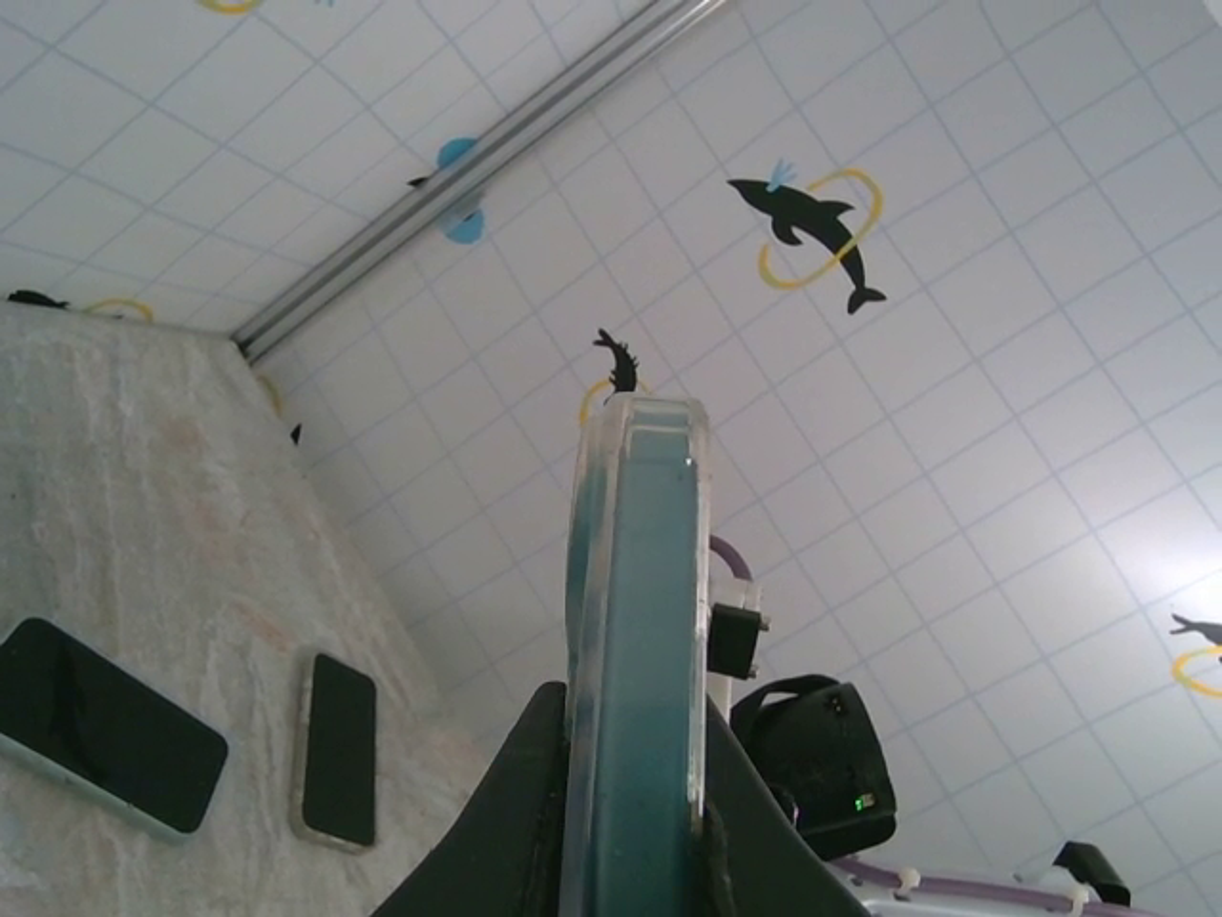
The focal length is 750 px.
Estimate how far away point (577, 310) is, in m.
0.782
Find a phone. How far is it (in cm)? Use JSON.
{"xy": [86, 725], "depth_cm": 41.0}
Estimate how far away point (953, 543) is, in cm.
73.0
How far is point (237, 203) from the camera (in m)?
0.636
